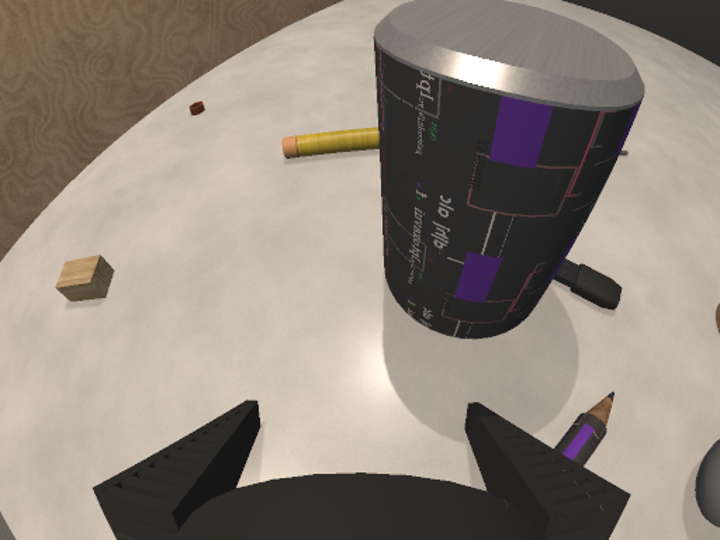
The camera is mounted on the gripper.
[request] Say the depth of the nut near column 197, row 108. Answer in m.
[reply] Around 0.270 m
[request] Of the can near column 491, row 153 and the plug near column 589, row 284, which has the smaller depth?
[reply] The can
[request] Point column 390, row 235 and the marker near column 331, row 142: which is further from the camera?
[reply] The marker near column 331, row 142
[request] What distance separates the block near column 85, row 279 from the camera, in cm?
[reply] Around 15.6 cm
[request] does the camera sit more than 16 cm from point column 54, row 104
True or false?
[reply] True
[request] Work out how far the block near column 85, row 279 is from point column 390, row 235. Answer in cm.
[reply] Around 16.3 cm
